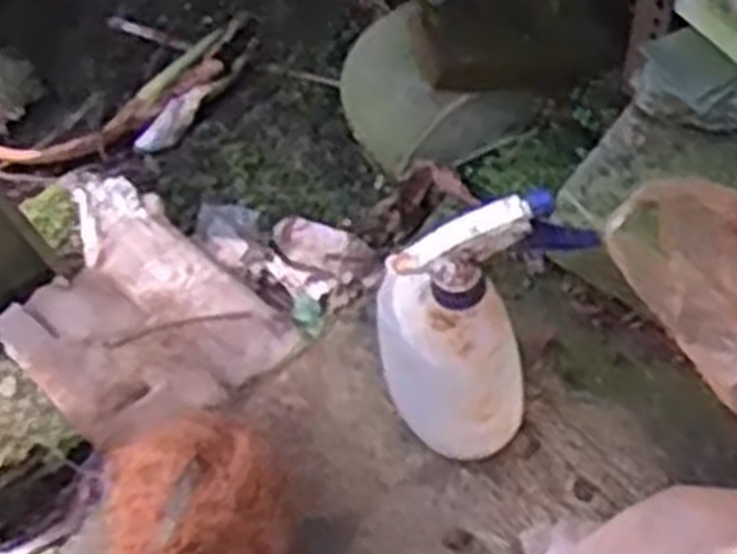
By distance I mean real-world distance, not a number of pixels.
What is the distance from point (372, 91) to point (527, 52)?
0.175m

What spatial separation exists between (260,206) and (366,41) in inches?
6.78

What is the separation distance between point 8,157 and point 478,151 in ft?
1.321

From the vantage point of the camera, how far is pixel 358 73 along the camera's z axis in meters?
1.027

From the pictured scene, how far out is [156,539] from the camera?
0.729 metres

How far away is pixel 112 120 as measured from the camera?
3.407 feet

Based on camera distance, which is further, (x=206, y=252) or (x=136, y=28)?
(x=136, y=28)

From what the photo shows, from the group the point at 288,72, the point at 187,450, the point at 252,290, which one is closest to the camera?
the point at 187,450

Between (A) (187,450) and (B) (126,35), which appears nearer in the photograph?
(A) (187,450)

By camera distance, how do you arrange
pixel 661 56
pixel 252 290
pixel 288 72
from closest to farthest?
pixel 661 56, pixel 252 290, pixel 288 72

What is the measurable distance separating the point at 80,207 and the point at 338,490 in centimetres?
31.2

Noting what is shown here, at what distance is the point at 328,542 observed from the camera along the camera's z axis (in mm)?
780

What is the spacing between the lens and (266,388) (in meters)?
0.838

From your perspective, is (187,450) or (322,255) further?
(322,255)

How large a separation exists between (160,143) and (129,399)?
0.873 ft

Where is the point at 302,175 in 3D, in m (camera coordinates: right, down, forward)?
(-0.057, -0.089, 1.027)

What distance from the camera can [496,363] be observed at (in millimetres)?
700

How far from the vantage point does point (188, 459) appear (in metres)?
0.727

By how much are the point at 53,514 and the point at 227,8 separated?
51.7 cm

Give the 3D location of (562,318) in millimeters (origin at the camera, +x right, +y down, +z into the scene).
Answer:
(140, 30, 846)

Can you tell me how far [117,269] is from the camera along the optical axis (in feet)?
2.943

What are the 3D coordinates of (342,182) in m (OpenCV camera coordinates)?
(-0.022, -0.082, 1.028)

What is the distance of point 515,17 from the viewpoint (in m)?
0.849
